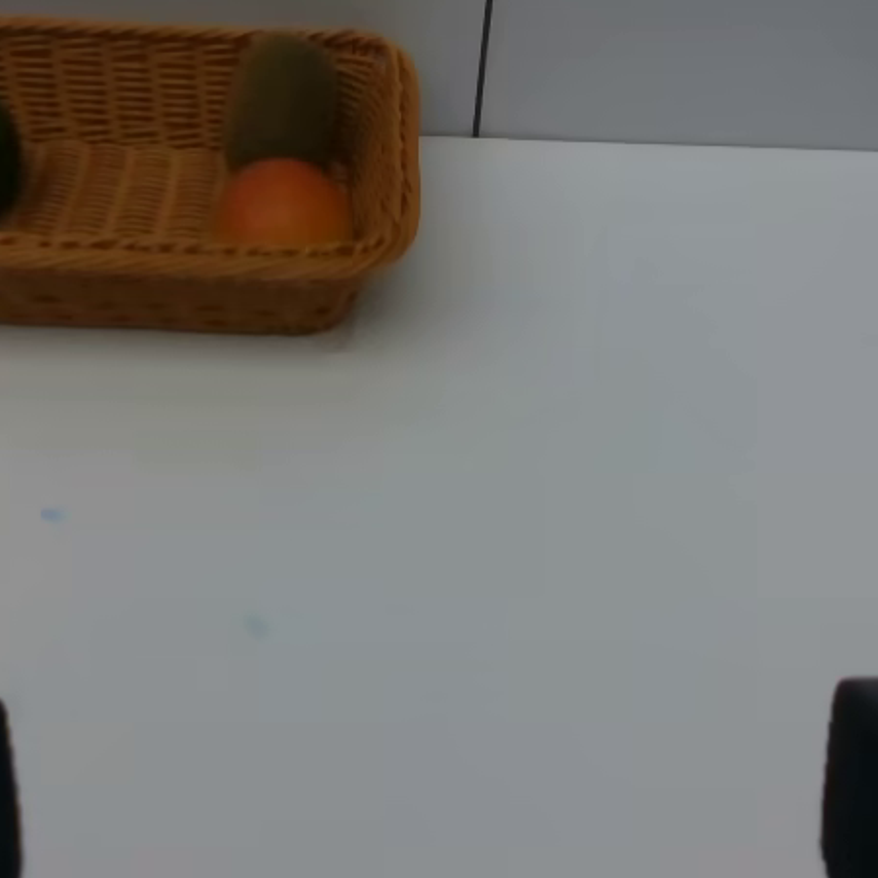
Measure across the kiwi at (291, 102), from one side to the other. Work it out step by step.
Physical span: about 5.4 cm
Edge pixels: (230, 102), (335, 102)
Apparent span = 335 - 230 = 105 px
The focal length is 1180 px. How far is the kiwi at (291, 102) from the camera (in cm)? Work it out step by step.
Distance from the camera = focal length * physical span / apparent span = 1180 * 5.4 / 105 = 60.7 cm
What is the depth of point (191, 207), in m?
0.632
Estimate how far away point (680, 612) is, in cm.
46.6
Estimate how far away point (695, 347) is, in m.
0.578
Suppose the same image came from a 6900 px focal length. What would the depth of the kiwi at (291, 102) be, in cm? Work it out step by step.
Distance from the camera = focal length * physical span / apparent span = 6900 * 5.4 / 105 = 354.9 cm
